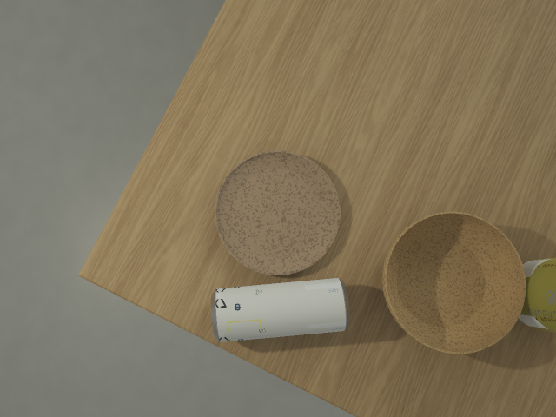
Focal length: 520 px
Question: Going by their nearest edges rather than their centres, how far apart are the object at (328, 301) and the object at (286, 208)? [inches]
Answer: 0.5

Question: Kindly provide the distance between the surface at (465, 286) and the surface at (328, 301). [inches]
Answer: 6.2

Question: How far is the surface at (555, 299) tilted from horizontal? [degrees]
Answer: 90

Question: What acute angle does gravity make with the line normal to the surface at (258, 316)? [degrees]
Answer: 8

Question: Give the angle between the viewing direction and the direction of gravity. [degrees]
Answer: 8

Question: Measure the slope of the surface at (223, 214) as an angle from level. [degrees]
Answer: 22

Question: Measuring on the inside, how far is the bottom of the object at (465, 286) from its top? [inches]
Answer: 1.6

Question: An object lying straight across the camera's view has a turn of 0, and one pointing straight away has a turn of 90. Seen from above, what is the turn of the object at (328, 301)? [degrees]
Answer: 5

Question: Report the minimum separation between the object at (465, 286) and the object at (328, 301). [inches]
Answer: 1.5

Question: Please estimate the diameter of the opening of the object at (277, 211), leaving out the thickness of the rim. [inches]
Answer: 5.2

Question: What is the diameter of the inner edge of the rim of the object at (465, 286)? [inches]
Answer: 5.3

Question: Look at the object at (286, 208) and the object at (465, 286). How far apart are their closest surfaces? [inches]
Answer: 2.2

